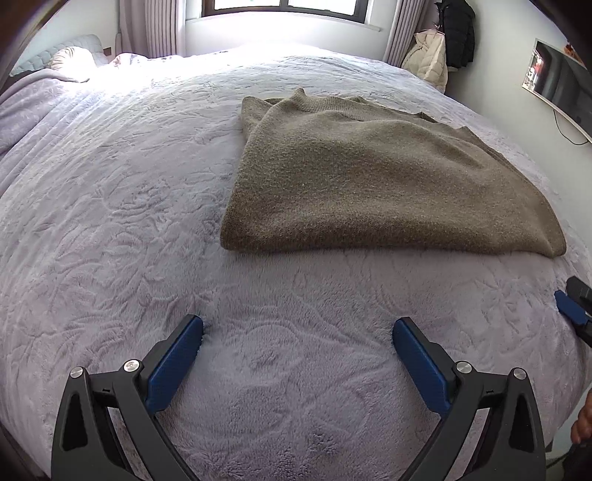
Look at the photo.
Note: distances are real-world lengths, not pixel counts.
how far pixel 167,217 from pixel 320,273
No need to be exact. 108mm
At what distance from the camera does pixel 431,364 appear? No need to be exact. 65mm
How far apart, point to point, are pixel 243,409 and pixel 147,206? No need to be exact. 149mm
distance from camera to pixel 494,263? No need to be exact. 125mm
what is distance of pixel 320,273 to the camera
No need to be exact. 114mm
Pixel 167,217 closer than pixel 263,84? yes
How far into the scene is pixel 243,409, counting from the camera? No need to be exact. 72mm
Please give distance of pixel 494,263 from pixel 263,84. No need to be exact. 452mm
